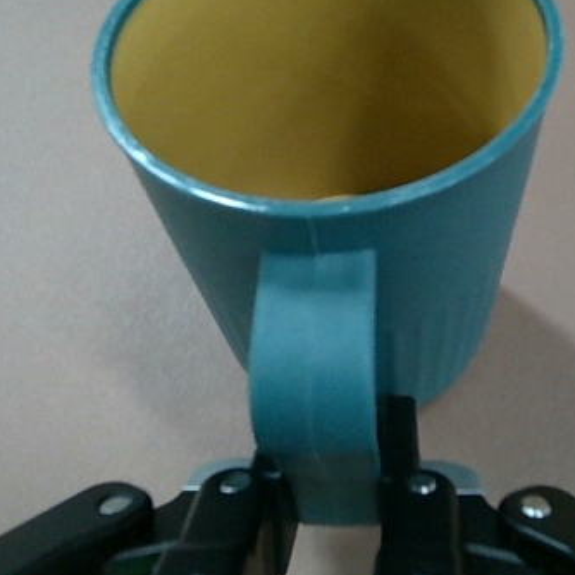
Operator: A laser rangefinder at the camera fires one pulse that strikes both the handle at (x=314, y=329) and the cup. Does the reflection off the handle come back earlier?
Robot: yes
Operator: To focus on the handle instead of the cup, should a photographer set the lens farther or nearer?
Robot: nearer
